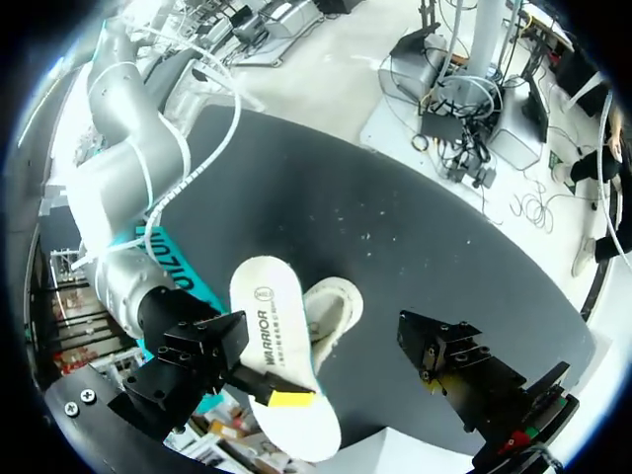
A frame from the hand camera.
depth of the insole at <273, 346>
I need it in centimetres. 15.4 centimetres
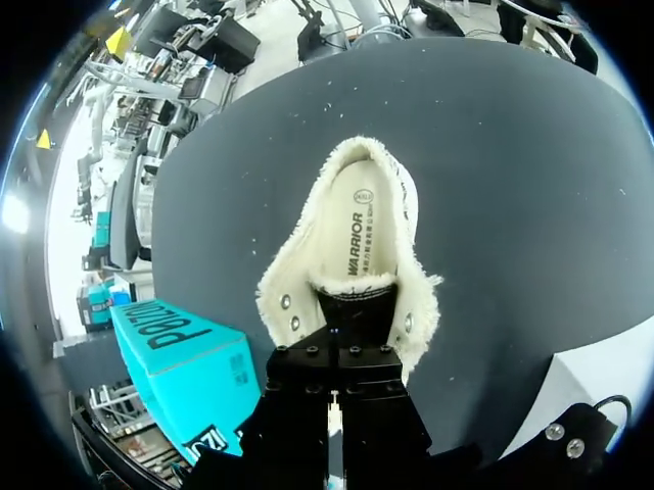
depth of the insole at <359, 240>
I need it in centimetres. 16.8 centimetres
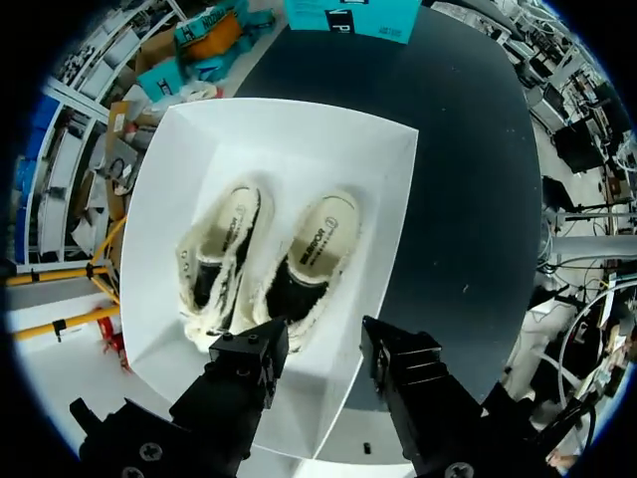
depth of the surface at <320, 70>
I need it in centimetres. 30.2 centimetres
